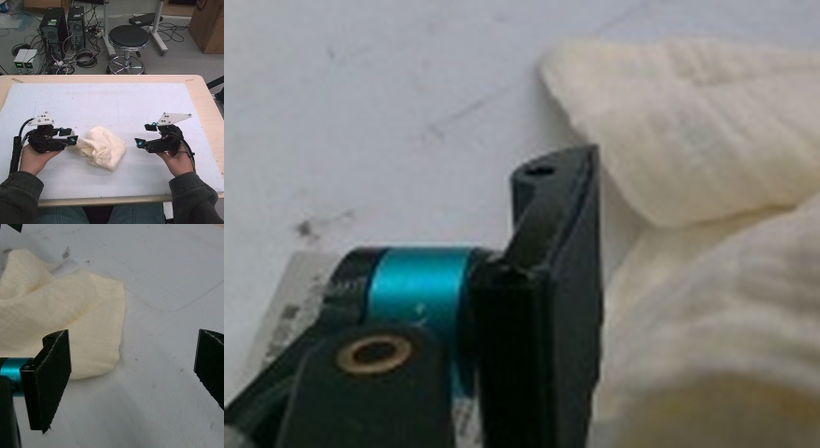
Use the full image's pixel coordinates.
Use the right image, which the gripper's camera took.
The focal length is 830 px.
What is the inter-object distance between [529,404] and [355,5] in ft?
0.64

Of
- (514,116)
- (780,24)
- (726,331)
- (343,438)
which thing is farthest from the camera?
(780,24)

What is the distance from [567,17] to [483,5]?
0.083ft

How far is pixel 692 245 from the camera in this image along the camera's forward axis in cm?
18.5

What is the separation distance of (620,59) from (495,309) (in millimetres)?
174

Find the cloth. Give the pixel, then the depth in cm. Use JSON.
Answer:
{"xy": [765, 290], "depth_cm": 10.8}

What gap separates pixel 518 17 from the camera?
0.825 feet

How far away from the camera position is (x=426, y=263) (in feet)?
0.28

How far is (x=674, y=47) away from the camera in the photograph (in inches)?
9.50

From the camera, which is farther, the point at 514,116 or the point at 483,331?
the point at 514,116

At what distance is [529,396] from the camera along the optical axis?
0.249ft

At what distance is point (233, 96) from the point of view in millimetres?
224

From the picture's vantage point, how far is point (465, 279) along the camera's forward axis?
0.08 meters

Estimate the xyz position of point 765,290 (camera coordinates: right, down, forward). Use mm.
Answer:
(33, 9, 108)

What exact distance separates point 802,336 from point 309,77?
0.539 ft

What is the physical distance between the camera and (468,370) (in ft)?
0.26

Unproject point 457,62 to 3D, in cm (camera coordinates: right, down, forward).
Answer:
(-1.7, -4.6, 23.8)

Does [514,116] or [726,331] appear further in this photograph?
[514,116]
